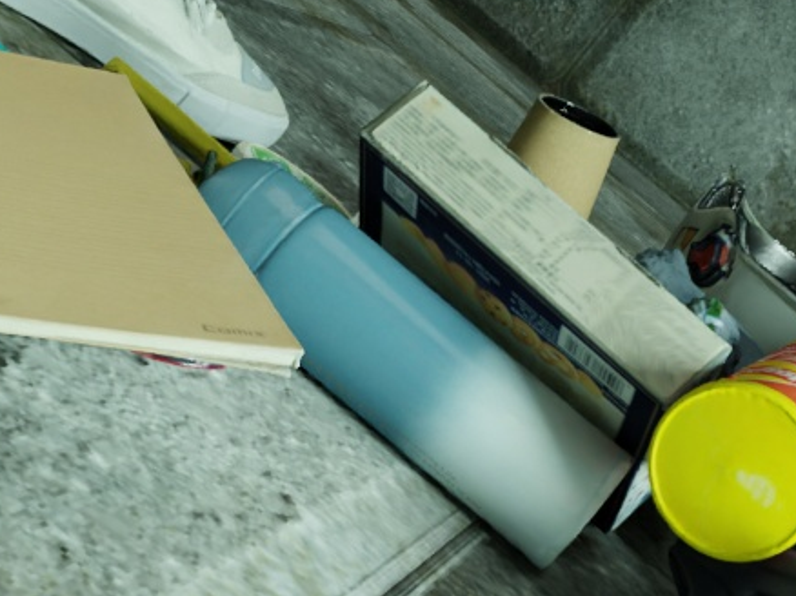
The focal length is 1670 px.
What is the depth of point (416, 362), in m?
0.69
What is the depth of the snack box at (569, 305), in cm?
77.8
